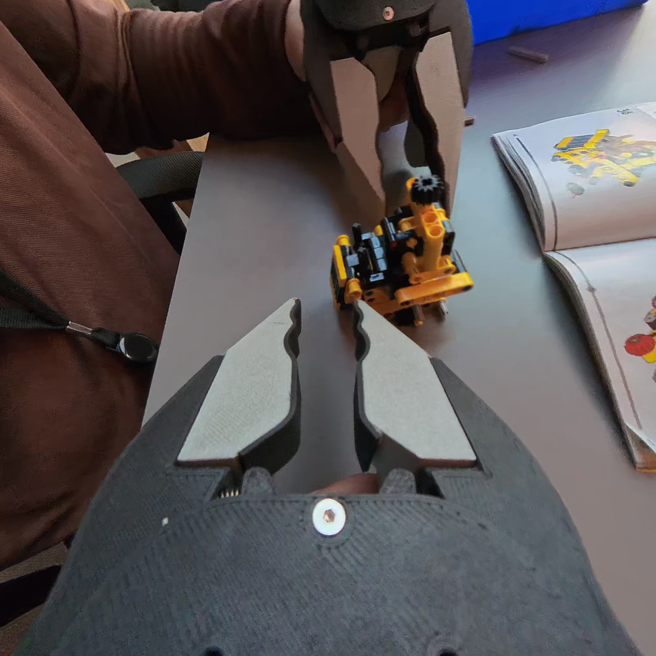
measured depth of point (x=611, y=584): 11 centimeters
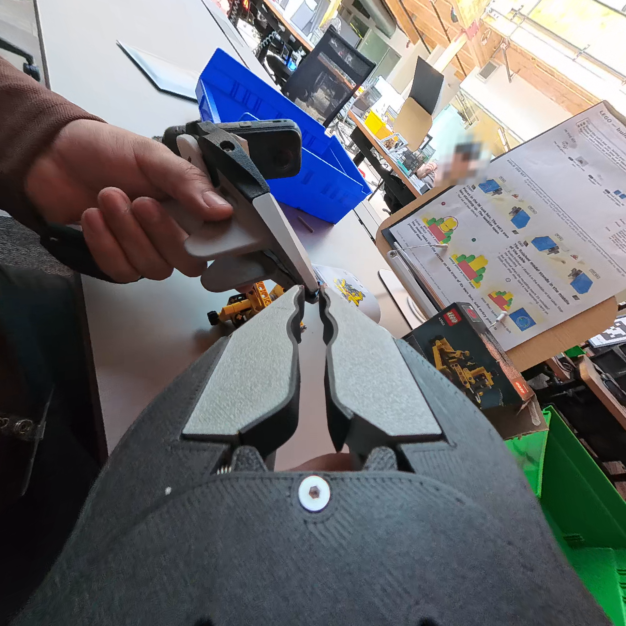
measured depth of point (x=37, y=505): 20 centimeters
